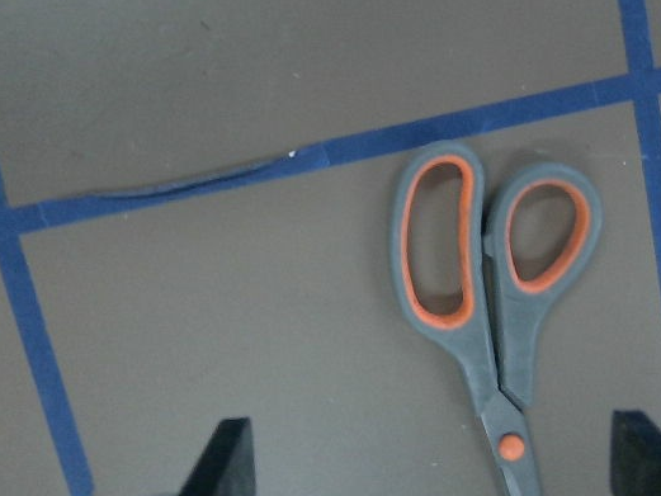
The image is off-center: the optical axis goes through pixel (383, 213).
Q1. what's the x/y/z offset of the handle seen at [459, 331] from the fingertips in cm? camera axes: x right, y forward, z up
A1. (1.6, 5.3, 1.5)

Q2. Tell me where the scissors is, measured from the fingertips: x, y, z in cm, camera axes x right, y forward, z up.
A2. (3.1, 6.1, -0.5)

